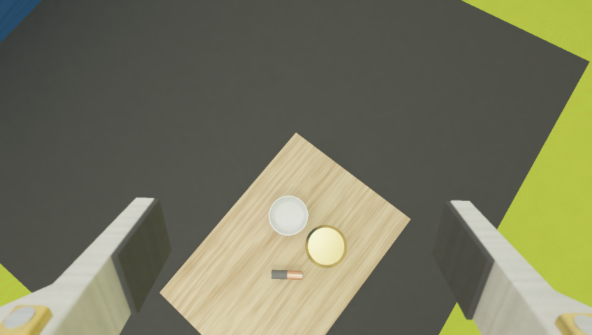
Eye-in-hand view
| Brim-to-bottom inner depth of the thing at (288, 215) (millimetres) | 14 |
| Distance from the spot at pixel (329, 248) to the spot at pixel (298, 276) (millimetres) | 135 |
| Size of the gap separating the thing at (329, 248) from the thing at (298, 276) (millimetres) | 26 |
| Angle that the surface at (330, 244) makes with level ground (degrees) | 0 |
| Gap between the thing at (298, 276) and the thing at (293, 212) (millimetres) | 55 |
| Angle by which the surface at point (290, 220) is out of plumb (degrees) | 90 |
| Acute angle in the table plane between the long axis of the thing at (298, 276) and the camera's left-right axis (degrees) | 1 |
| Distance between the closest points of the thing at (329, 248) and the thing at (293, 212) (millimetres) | 17 |
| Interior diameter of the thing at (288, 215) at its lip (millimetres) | 62 |
